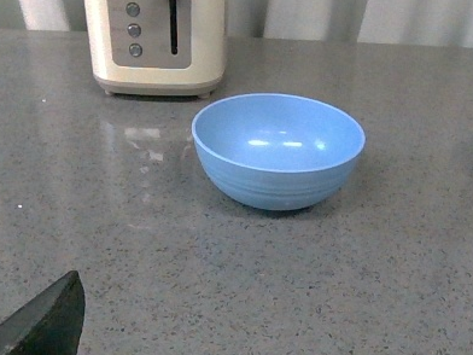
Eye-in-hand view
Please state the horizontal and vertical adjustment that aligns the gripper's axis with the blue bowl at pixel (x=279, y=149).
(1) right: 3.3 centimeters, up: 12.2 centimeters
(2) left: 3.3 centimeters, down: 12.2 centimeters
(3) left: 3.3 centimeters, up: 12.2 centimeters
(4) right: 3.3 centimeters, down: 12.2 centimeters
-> (4) right: 3.3 centimeters, down: 12.2 centimeters
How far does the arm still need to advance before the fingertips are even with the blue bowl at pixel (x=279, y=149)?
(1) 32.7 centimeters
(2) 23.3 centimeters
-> (1) 32.7 centimeters
